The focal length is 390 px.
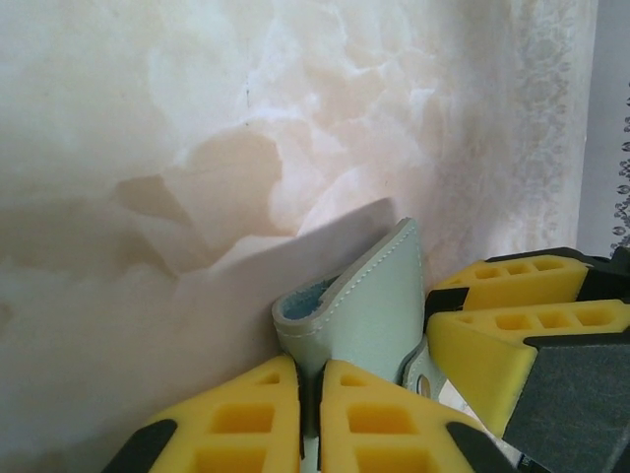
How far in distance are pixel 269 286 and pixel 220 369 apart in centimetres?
2.2

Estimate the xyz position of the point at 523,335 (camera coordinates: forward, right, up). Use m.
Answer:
(0.117, 0.065, -0.029)

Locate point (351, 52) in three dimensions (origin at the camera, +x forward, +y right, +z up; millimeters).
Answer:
(111, 13, 54)

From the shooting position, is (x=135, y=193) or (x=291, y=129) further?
(x=291, y=129)

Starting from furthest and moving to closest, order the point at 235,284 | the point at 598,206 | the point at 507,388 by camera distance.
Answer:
the point at 598,206 → the point at 507,388 → the point at 235,284

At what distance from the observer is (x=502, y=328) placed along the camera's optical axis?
12.8 cm

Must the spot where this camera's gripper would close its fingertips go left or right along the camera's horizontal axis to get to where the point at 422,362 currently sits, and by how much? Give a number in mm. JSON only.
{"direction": "right", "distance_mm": 39}

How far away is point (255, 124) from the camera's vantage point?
87mm

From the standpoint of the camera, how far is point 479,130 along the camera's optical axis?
197 millimetres

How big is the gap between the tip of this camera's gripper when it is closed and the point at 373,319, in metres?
0.024

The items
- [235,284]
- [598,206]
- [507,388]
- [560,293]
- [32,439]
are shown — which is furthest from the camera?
[598,206]

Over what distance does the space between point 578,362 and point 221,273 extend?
3.99 inches

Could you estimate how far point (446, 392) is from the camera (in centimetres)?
19.6

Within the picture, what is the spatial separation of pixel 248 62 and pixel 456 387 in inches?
4.76

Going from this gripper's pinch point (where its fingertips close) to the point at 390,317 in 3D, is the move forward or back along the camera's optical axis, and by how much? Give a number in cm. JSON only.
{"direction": "forward", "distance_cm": 2.1}

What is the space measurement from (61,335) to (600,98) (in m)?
0.681

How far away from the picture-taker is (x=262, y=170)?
0.090 meters

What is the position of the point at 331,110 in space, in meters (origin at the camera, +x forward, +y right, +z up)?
(0.107, 0.006, 0.035)

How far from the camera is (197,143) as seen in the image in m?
0.076

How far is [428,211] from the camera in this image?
16.0 centimetres

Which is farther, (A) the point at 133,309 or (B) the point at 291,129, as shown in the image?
(B) the point at 291,129

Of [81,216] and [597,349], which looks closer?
[81,216]

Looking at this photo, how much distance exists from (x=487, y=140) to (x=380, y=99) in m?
0.112

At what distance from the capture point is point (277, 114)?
0.300 ft

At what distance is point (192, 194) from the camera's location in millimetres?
77

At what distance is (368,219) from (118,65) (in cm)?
8.3

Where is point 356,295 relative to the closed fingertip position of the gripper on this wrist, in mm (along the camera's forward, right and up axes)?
(4, 11, 20)
